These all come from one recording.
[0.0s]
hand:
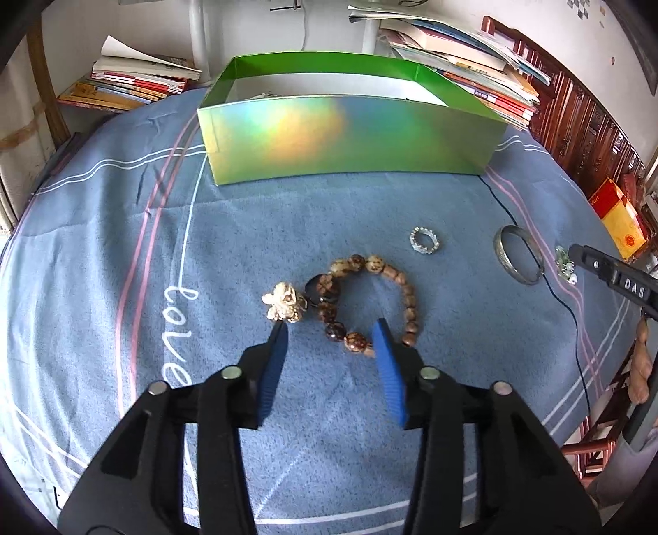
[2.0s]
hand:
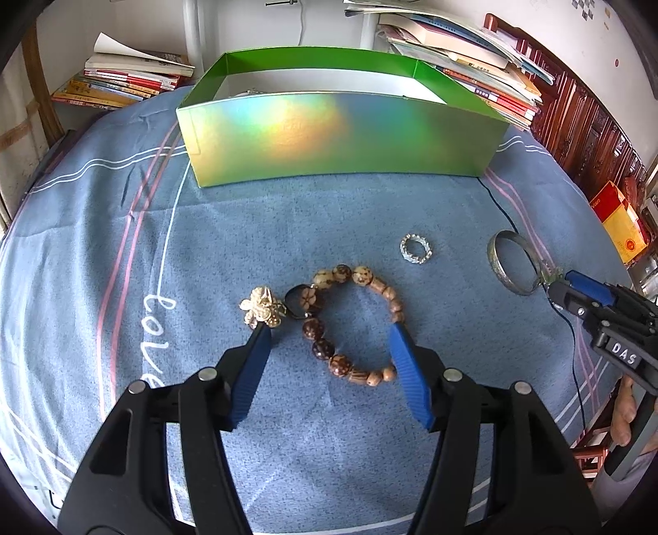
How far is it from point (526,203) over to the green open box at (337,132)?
The distance separating point (526,203) and the green open box at (337,132) is roughly 0.215 m.
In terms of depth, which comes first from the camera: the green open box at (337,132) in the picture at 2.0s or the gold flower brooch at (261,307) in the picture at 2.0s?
Of the green open box at (337,132) in the picture at 2.0s and the gold flower brooch at (261,307) in the picture at 2.0s, the shallower in depth is the gold flower brooch.
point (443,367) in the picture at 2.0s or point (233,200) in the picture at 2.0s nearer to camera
Of point (443,367) in the picture at 2.0s and point (233,200) in the picture at 2.0s, the lower depth value goes to point (443,367) in the picture at 2.0s.
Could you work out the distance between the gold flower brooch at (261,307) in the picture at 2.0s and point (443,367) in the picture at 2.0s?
Going straight from the gold flower brooch at (261,307) in the picture at 2.0s to point (443,367) in the picture at 2.0s covers 0.087 m.
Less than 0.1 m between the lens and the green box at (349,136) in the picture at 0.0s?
no
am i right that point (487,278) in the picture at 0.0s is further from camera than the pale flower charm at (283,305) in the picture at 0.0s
yes
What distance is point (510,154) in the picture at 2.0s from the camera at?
From where the picture was taken, point (510,154) in the picture at 2.0s is about 0.254 m away.
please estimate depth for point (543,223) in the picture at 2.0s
The z-distance from the camera to point (543,223) in the picture at 2.0s is 0.201 m.
